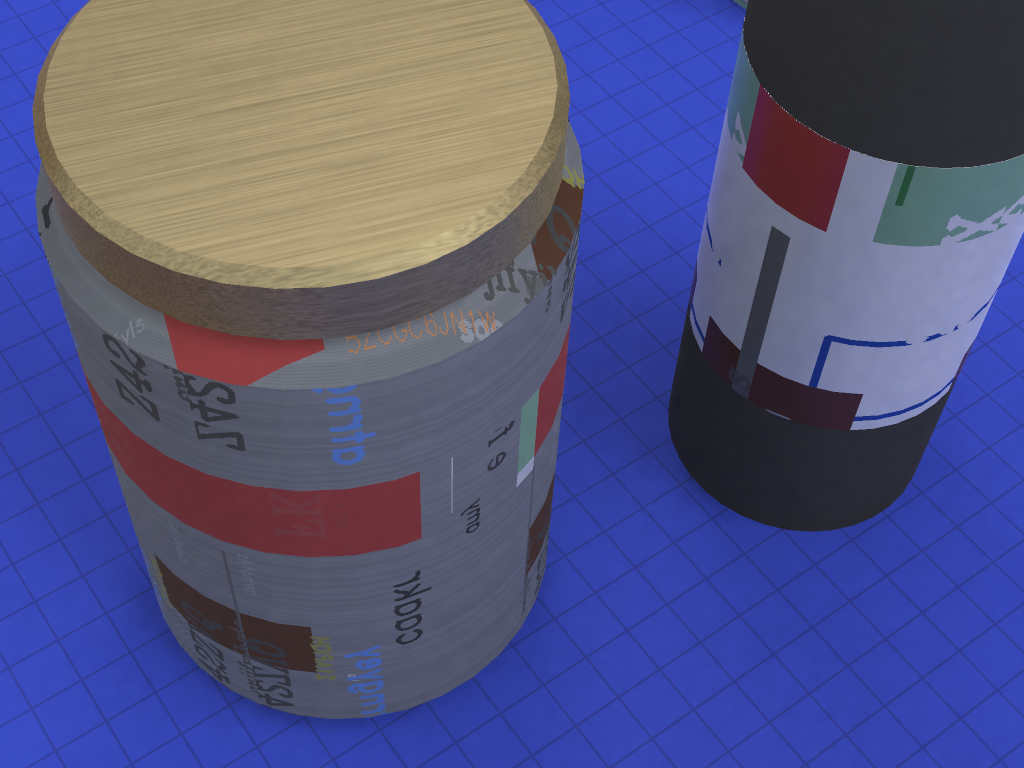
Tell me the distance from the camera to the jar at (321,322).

207 mm

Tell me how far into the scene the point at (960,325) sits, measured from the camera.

288 mm

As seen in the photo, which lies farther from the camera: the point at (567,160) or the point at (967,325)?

the point at (967,325)

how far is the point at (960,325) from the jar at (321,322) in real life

139 mm

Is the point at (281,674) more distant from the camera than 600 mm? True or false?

false

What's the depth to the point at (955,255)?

266 mm

